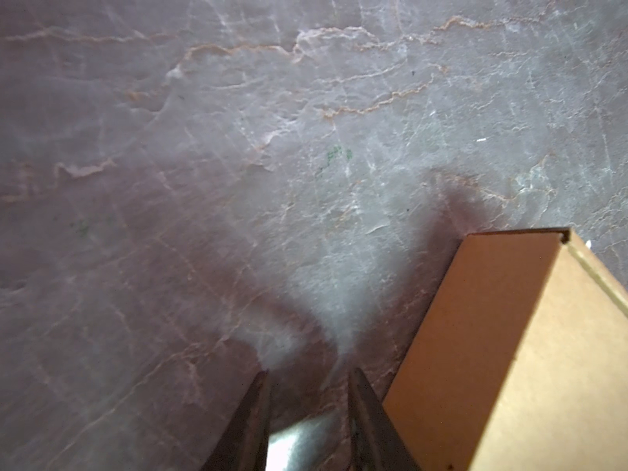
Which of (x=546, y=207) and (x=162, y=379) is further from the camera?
(x=546, y=207)

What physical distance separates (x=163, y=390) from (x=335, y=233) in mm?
80

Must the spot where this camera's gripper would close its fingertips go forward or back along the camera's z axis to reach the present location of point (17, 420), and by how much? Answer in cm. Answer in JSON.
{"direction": "back", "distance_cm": 1.8}

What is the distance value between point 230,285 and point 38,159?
6.9 cm

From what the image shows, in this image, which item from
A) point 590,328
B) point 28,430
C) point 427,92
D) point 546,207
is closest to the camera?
point 28,430

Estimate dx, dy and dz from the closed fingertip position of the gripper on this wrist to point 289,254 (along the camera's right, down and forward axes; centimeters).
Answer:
(-0.7, -4.3, 1.0)

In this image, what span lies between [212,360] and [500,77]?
0.191 meters

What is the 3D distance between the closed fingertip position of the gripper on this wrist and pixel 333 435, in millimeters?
29

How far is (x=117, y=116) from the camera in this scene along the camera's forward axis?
0.287 feet

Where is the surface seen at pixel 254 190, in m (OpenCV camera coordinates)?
(-0.023, -0.016, 0.101)

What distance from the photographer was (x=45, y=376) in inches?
3.10

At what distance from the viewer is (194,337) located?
0.092m

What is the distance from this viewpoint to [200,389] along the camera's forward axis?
0.092 metres

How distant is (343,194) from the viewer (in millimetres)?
113

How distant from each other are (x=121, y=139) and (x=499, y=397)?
0.145 meters

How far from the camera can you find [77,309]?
0.082 meters

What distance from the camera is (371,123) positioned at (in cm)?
11.9

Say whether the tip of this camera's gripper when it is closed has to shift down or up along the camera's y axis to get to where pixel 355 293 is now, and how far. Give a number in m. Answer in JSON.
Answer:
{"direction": "up", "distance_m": 0.027}

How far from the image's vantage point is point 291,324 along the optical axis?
10.3 cm

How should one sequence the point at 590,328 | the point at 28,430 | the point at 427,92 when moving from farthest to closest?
1. the point at 427,92
2. the point at 590,328
3. the point at 28,430

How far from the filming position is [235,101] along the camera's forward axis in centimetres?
10.0

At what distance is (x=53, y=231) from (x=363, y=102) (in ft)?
0.400

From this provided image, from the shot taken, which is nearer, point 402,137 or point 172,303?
point 172,303

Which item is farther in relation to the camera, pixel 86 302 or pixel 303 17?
pixel 303 17

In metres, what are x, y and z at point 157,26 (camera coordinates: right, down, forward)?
(-0.055, -0.069, 0.093)

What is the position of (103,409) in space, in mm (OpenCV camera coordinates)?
(-67, 52, 83)

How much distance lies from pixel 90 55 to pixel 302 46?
7.5cm
